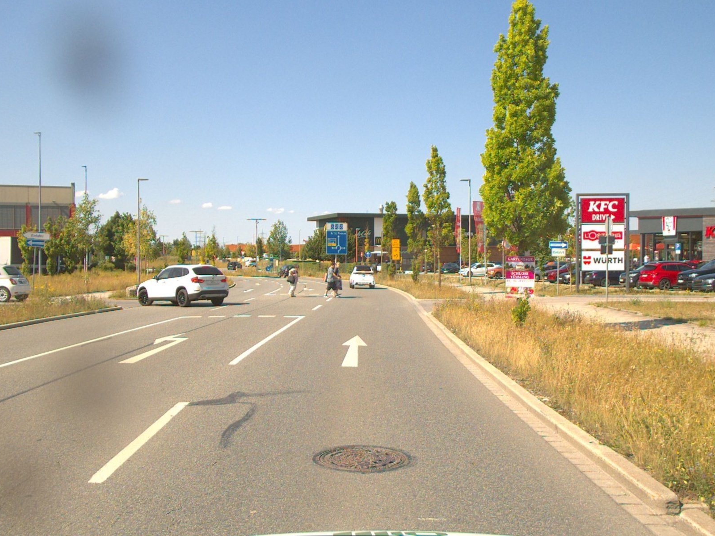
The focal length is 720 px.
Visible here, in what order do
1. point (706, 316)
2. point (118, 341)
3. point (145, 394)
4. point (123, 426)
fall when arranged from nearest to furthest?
point (123, 426) < point (145, 394) < point (118, 341) < point (706, 316)

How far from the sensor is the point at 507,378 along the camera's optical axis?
362 inches

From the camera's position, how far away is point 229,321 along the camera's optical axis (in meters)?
19.1

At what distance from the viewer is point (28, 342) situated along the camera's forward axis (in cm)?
1485

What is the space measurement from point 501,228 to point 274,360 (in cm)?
632

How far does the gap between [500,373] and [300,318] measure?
11.2m

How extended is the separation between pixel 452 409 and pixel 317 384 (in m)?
2.21

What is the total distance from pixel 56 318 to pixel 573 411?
18.0 metres

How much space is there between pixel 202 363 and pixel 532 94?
28.2 ft

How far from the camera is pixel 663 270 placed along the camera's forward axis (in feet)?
139

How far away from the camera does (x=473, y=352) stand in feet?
39.1

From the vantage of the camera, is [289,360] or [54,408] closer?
[54,408]

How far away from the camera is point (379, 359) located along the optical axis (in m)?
11.7

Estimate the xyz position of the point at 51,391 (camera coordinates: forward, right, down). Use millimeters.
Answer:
(8718, -3712, 1425)

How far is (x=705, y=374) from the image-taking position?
29.4 ft

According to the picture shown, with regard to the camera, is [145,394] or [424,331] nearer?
[145,394]

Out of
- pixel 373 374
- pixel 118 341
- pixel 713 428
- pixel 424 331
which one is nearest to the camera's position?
pixel 713 428

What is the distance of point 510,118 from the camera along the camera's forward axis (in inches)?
594

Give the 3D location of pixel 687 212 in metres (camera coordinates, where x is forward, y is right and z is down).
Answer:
(74.20, 33.78, -5.39)

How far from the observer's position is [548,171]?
14823 mm

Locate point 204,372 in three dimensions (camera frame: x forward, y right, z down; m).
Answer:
(10.18, -2.16, 1.41)

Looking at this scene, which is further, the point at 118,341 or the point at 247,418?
the point at 118,341

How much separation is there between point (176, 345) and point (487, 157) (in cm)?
737
